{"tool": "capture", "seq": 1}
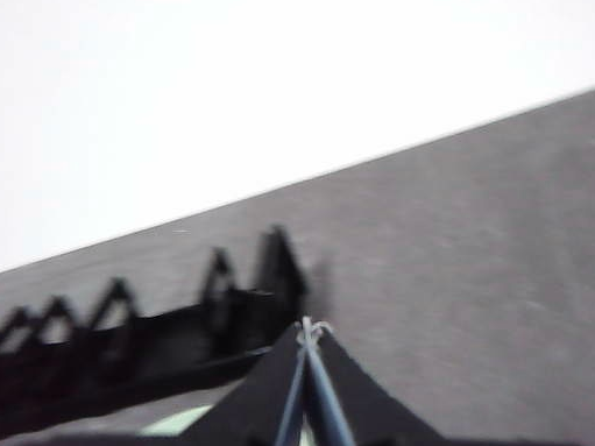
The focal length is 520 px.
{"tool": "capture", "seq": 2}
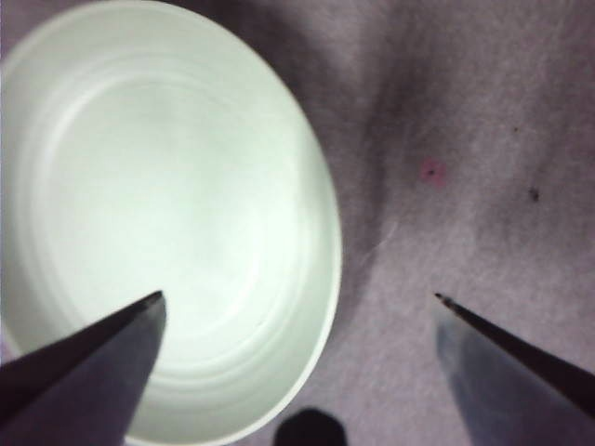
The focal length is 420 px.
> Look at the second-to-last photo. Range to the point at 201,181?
82.7 cm
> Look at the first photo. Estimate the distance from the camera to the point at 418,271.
48.9 cm
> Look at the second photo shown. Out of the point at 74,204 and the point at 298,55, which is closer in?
The point at 298,55
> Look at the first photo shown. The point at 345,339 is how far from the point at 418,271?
10.3 cm
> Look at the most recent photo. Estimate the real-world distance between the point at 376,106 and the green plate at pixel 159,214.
11.8 cm
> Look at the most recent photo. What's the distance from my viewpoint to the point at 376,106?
16.9 cm
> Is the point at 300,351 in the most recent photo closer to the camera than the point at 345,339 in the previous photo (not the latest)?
Yes
